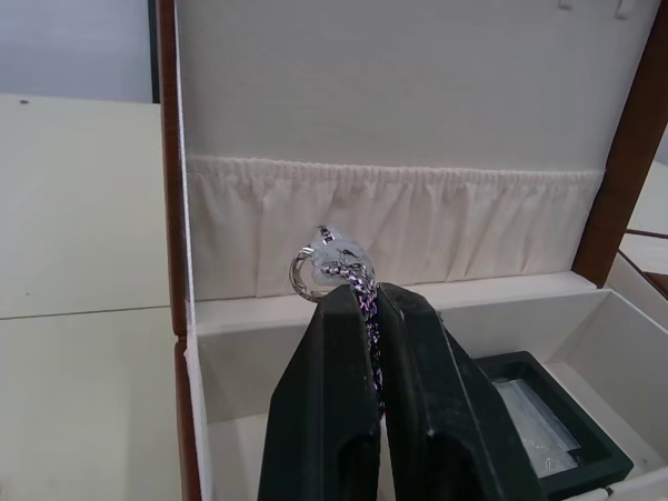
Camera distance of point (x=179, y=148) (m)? 0.139 m
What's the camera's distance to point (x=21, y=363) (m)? 0.200 m
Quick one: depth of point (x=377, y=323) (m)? 0.090 m
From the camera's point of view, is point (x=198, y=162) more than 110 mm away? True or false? true
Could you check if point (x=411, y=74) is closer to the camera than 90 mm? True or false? false
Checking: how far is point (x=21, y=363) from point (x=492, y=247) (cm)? 23.3 cm
